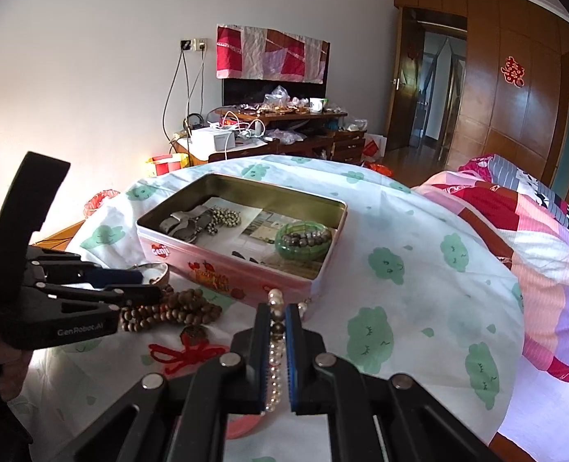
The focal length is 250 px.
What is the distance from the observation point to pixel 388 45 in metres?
2.206

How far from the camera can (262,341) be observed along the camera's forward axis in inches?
3.26

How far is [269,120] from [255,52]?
0.506 m

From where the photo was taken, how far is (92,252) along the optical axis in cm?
23.6

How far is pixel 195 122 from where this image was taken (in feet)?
4.751

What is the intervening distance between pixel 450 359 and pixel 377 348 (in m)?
0.075

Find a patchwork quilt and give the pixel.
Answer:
(547, 254)

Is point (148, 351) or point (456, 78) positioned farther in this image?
point (456, 78)

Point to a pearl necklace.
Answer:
[275, 361]

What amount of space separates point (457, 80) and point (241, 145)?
394.3 centimetres

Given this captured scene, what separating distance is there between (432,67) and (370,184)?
4.488m

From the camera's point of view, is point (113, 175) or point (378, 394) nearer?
point (378, 394)

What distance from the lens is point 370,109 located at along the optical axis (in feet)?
8.303

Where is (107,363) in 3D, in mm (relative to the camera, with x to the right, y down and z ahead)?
(-139, 102, 139)

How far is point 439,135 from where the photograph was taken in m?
3.917

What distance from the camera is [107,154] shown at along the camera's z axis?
1167 millimetres

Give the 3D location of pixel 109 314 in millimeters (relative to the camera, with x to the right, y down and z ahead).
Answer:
(-103, 48, 115)

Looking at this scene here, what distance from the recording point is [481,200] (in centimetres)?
60.7

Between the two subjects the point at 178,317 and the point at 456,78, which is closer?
the point at 178,317

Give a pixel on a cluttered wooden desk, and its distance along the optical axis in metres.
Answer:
(282, 132), 1.489 metres
